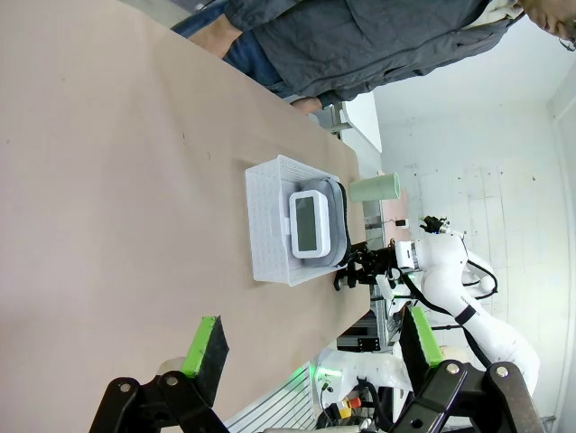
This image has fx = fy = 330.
Find the depth of pixel (246, 301). In centimetres, please. Format: JSON
Answer:
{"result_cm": 52.4}
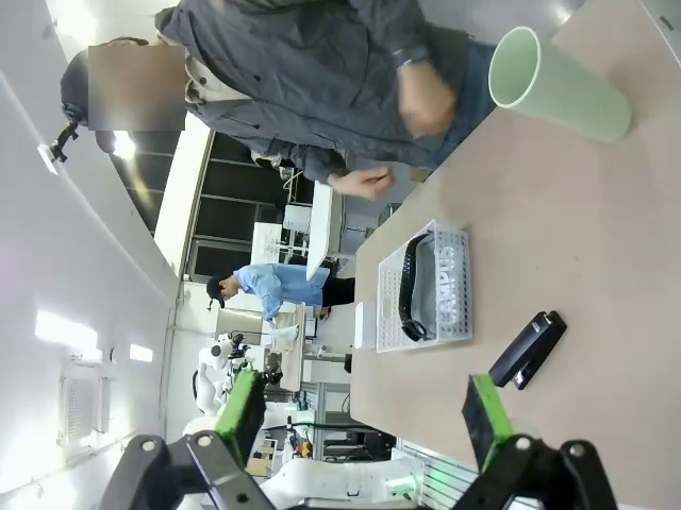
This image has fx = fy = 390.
Find the depth of the stapler at pixel (527, 349). In centimetres, please. Format: JSON
Answer:
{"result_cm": 42.0}
